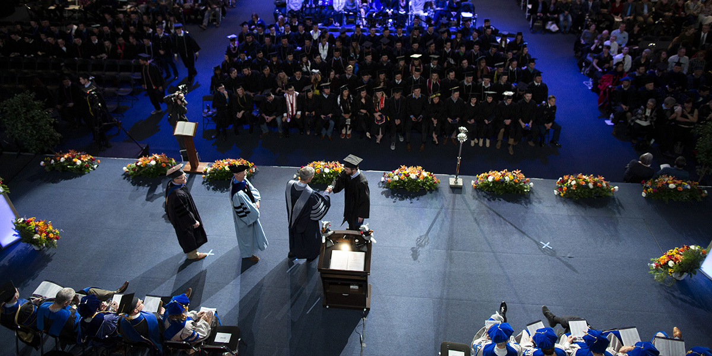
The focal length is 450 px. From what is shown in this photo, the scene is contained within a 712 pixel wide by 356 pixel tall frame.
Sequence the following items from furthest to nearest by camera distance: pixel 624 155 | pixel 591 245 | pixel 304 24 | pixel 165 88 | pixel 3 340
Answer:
pixel 304 24, pixel 165 88, pixel 624 155, pixel 591 245, pixel 3 340

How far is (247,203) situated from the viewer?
5.87 m

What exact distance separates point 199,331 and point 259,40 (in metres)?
10.5

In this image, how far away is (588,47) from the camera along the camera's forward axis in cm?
1309

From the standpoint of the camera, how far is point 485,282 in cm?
616

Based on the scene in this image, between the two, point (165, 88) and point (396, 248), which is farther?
point (165, 88)

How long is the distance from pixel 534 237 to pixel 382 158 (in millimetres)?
3758

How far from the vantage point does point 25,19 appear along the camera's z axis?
16906 mm

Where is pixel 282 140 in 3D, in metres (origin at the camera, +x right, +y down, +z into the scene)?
(-1.67, -0.86, 10.28)

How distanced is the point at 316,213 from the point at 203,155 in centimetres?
493

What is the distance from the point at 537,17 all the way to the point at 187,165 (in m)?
12.7

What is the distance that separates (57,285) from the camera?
5418mm

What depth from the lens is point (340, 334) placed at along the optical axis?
542 centimetres

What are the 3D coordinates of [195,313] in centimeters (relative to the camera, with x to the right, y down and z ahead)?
(-178, 150, 499)

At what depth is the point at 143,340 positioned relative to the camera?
4770 mm

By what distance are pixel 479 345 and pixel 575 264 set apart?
2.57 m

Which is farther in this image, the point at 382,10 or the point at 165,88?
the point at 382,10

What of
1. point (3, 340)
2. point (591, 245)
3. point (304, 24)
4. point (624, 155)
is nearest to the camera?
point (3, 340)

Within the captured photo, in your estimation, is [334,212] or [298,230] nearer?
[298,230]

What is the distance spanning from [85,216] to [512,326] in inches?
268

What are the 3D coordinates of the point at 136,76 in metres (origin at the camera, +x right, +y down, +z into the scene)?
(-5.86, -2.70, 12.02)

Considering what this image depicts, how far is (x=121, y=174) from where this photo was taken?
334 inches

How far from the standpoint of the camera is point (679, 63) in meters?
11.3
